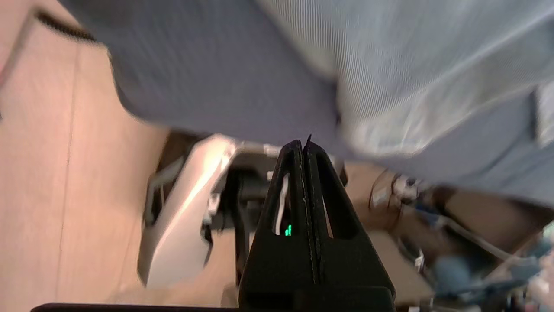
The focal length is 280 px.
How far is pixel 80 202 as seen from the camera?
0.814m

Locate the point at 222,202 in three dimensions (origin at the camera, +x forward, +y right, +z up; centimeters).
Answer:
(78.6, -15.3, -12.1)

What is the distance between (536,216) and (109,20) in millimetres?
1583

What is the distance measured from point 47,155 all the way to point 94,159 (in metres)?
0.104

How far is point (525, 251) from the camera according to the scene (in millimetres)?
1187

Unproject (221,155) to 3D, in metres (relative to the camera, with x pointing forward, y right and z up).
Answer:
(0.635, -0.126, 0.007)

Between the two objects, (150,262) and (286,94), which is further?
(150,262)

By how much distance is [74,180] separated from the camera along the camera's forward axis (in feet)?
2.561

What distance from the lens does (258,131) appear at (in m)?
0.235

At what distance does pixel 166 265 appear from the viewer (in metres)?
0.749

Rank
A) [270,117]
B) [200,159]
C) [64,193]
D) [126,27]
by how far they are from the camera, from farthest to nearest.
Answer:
[64,193] > [200,159] > [270,117] > [126,27]

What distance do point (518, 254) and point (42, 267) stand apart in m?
1.773

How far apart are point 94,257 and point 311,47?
1031mm

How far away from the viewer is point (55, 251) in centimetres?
83.3

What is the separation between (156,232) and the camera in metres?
0.685

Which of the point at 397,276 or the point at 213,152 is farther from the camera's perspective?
the point at 397,276

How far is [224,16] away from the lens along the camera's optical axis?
0.555 ft

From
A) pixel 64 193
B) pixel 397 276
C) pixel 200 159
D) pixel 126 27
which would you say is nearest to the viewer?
pixel 126 27

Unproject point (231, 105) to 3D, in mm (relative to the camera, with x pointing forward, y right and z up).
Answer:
(209, -34, 39)

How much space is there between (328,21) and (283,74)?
0.166 ft

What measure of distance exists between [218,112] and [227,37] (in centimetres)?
5.6

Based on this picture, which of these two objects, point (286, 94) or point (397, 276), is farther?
point (397, 276)

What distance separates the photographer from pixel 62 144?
0.730 meters
